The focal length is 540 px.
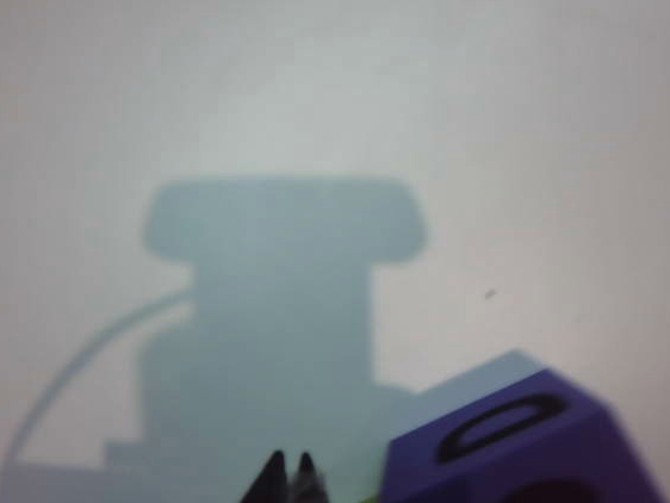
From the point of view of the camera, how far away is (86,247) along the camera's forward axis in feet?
0.57

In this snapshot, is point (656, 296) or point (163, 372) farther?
point (163, 372)

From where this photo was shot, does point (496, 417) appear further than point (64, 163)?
No

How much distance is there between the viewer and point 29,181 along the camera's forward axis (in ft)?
0.59

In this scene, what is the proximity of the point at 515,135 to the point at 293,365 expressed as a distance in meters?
0.09

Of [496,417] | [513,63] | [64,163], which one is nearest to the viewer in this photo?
[496,417]

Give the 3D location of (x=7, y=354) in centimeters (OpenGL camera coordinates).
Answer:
(-10.5, -3.3, -17.6)

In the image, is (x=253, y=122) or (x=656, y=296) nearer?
(x=656, y=296)

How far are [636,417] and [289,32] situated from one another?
5.84 inches

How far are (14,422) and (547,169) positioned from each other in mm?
181

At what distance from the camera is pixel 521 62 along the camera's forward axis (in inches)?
6.13

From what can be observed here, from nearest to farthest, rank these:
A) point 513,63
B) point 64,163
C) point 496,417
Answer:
point 496,417 < point 513,63 < point 64,163

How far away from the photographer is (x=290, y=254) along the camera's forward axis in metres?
0.16

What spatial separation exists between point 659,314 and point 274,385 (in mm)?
109

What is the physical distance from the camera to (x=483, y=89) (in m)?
0.16

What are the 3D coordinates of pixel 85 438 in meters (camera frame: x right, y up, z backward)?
(-0.078, -0.058, -0.170)

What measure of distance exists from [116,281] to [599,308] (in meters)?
0.14

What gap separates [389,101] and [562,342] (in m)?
0.09

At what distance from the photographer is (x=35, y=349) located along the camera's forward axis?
175mm

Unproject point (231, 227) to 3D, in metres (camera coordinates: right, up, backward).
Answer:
(-0.032, 0.008, -0.167)

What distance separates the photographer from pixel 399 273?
0.514 feet

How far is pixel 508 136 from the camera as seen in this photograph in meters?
0.15

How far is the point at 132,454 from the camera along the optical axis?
0.17 metres
